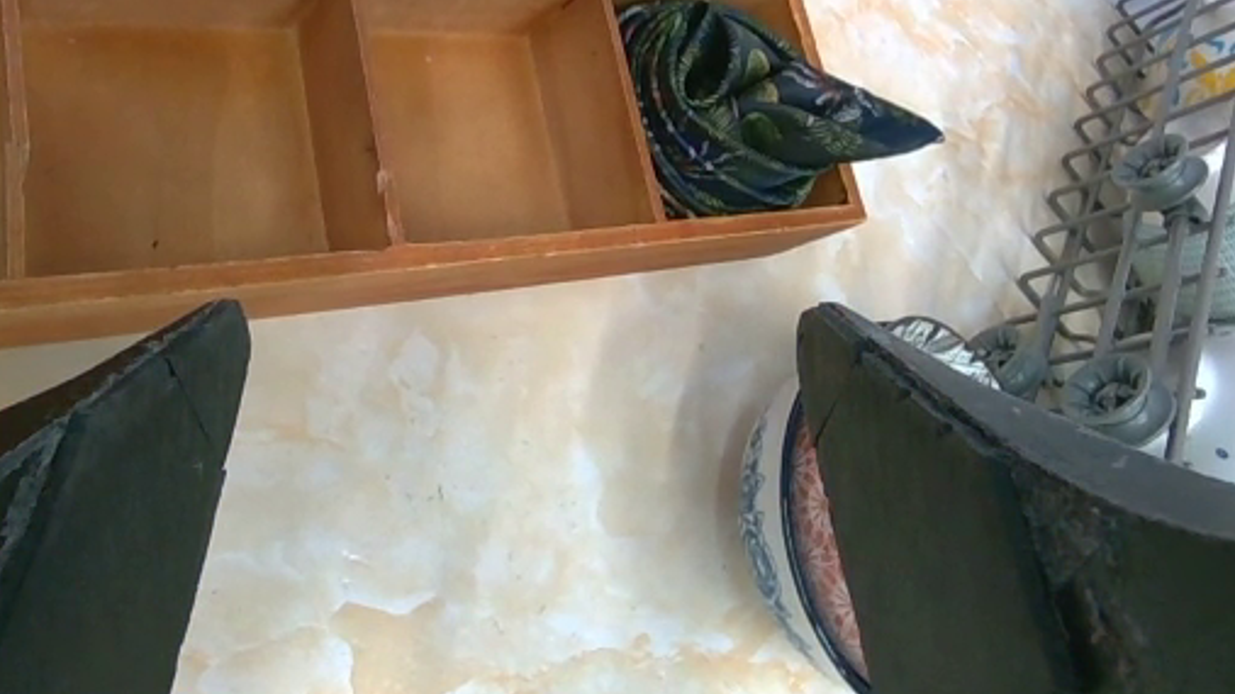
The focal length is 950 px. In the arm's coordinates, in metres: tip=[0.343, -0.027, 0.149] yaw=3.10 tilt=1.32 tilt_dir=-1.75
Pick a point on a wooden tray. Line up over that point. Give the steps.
Wooden tray: pixel (213, 278)
Where the gripper would land: (288, 448)
Error right in the image ≈ -0.034 m
Error up in the image ≈ 0.027 m
Image right, in the arm's axes = (cos(yaw), sin(yaw)) = (cos(3.10), sin(3.10)) = (-0.999, 0.042)
Image up, in the arm's axes = (-sin(yaw), cos(yaw)) = (-0.042, -0.999)
Move = error right · image right + error up · image up = -0.034 · (-0.999, 0.042) + 0.027 · (-0.042, -0.999) = (0.033, -0.028) m
Target = tip + move = (0.343, -0.027) + (0.033, -0.028) = (0.376, -0.055) m
Distance to move = √(0.033² + (-0.028)²) = 0.043 m
Lined up to begin with (within 0.02 m)? 0.043 ≥ 0.02, so no
